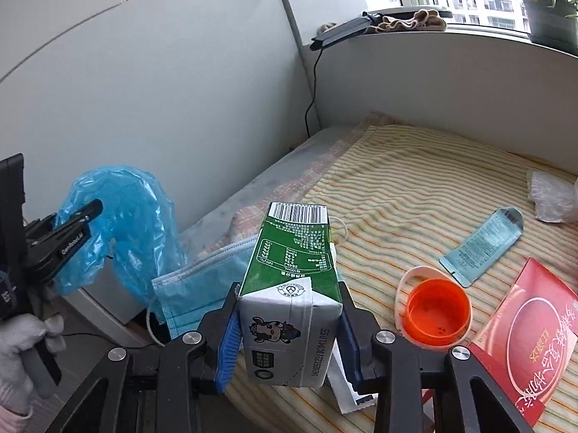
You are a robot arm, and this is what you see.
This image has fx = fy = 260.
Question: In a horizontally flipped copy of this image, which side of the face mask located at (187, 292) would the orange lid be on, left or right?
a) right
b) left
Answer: b

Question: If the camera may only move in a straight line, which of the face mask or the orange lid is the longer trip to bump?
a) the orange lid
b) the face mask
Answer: b

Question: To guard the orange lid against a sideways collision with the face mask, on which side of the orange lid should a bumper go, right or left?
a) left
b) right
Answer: a

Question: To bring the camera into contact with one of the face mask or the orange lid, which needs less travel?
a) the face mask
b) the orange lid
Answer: b

